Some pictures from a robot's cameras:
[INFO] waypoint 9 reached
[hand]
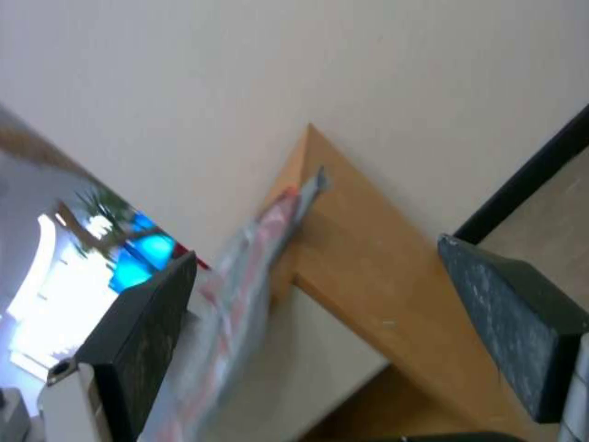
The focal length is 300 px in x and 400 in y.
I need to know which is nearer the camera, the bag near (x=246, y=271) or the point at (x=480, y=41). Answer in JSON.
{"estimate": "bag near (x=246, y=271)"}
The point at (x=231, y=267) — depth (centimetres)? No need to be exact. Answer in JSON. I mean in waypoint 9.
{"estimate_cm": 43}
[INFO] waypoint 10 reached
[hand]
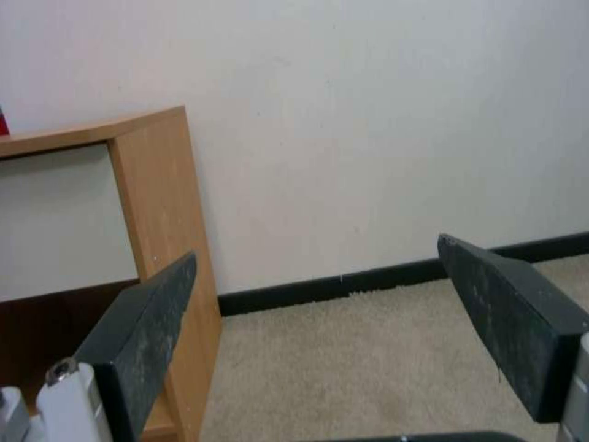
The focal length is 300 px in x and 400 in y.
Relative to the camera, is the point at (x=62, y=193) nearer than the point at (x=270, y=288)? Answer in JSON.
{"estimate": true}
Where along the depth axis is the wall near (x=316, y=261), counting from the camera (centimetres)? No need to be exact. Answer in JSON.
{"estimate_cm": 88}
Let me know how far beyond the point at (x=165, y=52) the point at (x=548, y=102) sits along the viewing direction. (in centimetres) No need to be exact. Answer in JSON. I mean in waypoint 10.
{"estimate_cm": 12}
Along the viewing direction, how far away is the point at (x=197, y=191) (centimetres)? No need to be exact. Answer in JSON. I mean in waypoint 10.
{"estimate_cm": 73}
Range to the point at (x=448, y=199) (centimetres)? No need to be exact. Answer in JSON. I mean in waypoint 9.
{"estimate_cm": 71}
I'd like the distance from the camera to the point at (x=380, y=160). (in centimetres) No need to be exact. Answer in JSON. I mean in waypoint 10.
{"estimate_cm": 81}
